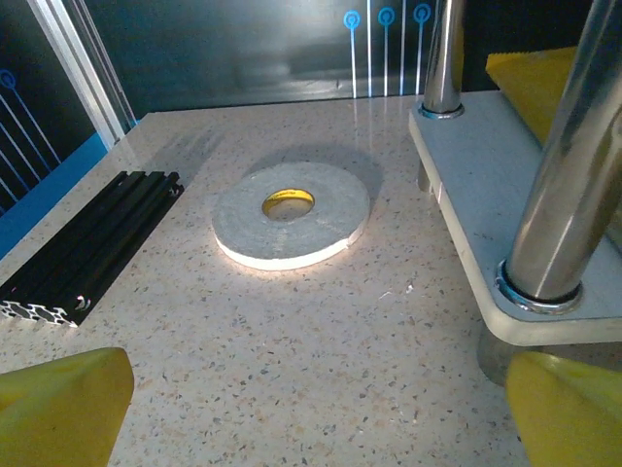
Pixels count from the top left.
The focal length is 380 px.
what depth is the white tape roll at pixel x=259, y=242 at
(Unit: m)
around 0.265 m
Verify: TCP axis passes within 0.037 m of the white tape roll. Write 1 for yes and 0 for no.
0
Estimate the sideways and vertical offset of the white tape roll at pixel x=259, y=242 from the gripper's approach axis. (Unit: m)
0.040 m left and 0.054 m down
